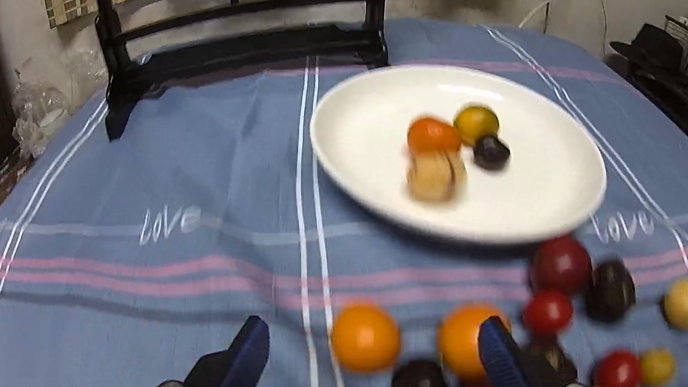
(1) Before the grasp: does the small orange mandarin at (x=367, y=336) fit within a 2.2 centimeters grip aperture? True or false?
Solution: False
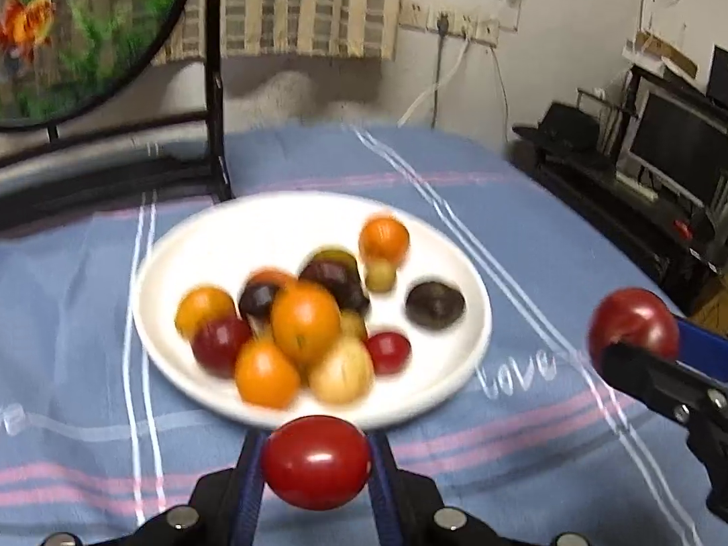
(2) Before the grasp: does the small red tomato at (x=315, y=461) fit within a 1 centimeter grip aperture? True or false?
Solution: False
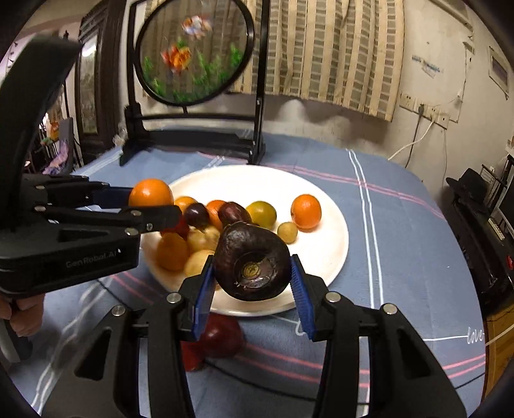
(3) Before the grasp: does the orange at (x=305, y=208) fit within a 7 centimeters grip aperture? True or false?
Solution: True
